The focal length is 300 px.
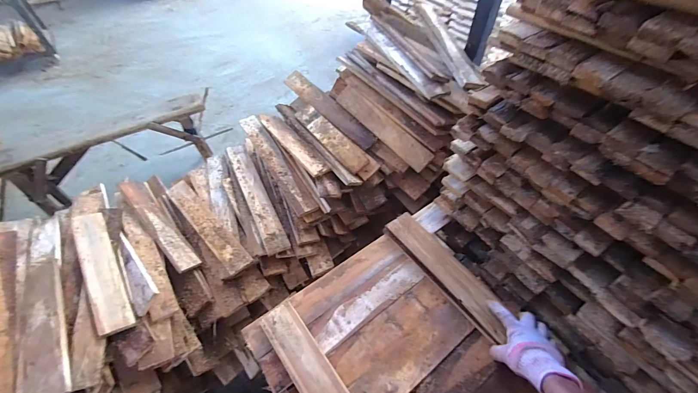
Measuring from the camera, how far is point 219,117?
2.203 meters

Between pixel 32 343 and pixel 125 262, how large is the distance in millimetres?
238

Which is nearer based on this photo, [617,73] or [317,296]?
[617,73]

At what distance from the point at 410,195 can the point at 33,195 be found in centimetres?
176.7

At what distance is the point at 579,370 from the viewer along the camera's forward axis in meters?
0.582

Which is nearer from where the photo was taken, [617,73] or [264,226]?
[617,73]

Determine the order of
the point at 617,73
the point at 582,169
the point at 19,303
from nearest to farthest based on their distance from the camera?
the point at 617,73 < the point at 582,169 < the point at 19,303

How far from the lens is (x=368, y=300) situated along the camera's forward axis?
661 mm

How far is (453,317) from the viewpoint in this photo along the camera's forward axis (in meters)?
0.641

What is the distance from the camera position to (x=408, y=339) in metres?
0.615

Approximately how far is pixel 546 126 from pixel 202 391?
4.095 feet

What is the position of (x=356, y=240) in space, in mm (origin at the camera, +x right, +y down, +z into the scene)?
(27, 158, 1096)

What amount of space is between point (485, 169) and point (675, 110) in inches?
11.73

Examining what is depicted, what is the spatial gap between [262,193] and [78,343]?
1.931 feet

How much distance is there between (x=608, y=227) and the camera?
44.4 centimetres

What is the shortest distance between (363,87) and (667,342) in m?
0.946

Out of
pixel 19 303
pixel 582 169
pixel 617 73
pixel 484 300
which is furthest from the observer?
pixel 19 303

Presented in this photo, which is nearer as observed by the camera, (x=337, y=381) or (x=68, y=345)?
(x=337, y=381)

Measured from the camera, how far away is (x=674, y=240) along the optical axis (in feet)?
1.262

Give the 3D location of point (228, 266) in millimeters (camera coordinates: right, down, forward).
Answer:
(-351, 204, 884)

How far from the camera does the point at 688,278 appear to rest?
1.312 feet

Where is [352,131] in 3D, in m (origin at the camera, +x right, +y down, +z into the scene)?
(0.013, -0.222, 1.036)

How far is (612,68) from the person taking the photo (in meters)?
0.390
